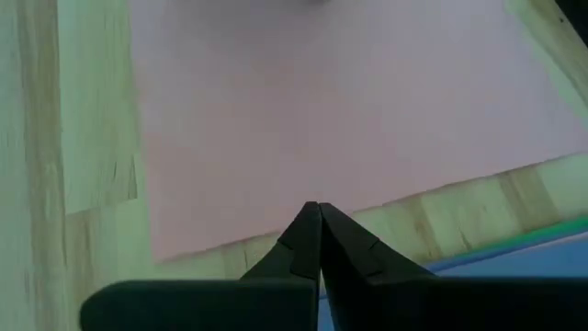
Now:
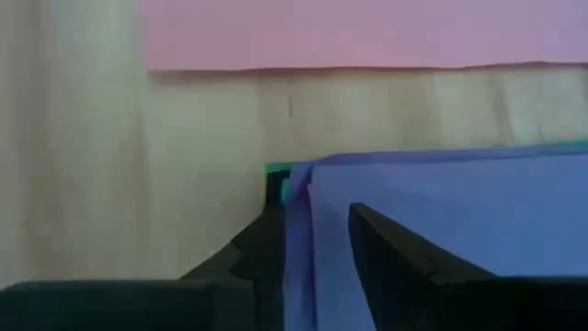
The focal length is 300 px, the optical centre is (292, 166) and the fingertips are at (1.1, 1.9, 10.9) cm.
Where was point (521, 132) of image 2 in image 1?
[445, 244]
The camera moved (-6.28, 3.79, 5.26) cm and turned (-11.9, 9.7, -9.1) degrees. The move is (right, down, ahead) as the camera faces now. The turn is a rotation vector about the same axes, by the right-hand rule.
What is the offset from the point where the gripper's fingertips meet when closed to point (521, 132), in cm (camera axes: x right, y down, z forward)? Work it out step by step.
Same point in image 1: (445, 244)
Lens distortion: small
Without the rotation = (445, 244) rotated by (11.9, -9.7, 9.1) degrees = (374, 194)
Shift in x = 374 − 521 = -147 px
Pixels from centre = 374 − 292 = 82 px
Depth = (focal length × move right − pixels from centre × move ahead) ÷ shift = (300 × (-6.28) − 82 × 5.26) ÷ (-147) = (-1884 − 431.32) ÷ (-147) = -2315.32 ÷ (-147) = 15.8 cm
Right of the camera = (x − centre x) × depth ÷ focal length = (521 − 292) × 15.8 ÷ 300 = 12.1 cm
Down from the camera = (y − centre y) × depth ÷ focal length = (132 − 166) × 15.8 ÷ 300 = -1.8 cm
Offset = (right, down, depth) − fingertips = (12.1, -1.8, 15.8) − (1.1, 1.9, 10.9) = (11.0, -3.7, 4.9) cm
Between the fingers? no
